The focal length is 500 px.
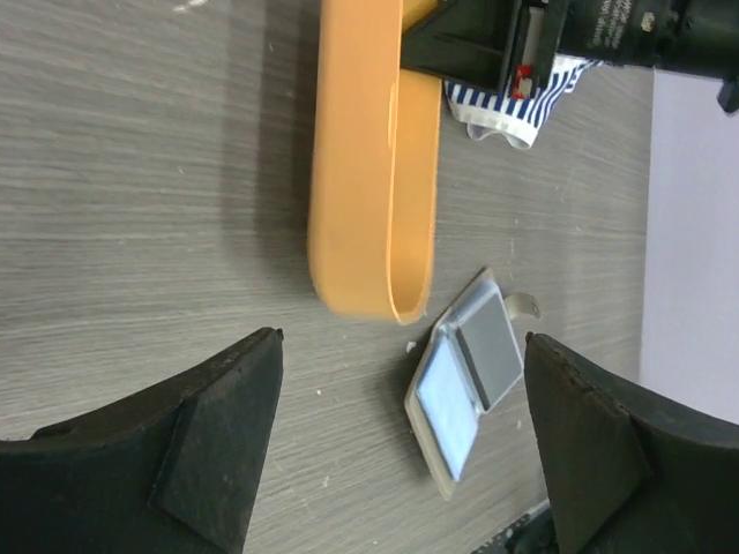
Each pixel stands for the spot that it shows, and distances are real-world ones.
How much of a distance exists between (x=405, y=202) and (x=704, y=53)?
6.75 inches

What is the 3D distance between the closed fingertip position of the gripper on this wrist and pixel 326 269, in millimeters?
99

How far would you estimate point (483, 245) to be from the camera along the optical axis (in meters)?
0.412

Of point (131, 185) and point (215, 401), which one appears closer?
point (215, 401)

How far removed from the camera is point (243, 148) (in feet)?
0.858

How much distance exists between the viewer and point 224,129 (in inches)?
10.00

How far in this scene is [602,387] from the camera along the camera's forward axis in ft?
0.303

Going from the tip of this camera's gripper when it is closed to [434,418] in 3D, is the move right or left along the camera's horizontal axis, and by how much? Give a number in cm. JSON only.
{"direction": "right", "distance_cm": 3.6}

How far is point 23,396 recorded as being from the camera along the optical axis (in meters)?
0.203

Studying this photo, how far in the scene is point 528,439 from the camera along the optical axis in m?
0.483

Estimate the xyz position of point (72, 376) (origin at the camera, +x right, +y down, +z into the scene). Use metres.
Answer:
(-0.122, 0.041, 0.215)

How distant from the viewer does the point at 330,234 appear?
0.235 m

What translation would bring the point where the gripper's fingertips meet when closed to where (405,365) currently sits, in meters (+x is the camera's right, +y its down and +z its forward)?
(0.017, 0.044, 0.204)

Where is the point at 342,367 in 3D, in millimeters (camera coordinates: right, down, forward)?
(-16, 57, 313)

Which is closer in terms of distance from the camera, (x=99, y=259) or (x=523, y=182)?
(x=99, y=259)

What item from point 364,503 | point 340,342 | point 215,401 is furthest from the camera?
point 364,503

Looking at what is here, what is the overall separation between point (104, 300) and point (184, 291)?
34 mm

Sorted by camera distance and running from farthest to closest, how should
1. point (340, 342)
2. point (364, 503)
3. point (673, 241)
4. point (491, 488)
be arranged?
point (673, 241)
point (491, 488)
point (364, 503)
point (340, 342)

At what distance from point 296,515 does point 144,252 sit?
17.4 centimetres

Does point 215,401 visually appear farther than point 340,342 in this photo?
No

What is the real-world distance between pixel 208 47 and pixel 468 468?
1.173 ft

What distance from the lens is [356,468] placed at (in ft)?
1.069

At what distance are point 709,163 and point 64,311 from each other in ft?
2.504

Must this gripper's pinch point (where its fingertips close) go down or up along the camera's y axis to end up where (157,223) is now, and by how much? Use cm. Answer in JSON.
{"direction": "up", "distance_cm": 4.3}

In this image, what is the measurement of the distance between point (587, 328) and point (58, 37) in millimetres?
546

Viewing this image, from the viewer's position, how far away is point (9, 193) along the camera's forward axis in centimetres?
19.8

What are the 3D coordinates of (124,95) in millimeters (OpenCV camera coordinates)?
(-105, -78, 223)
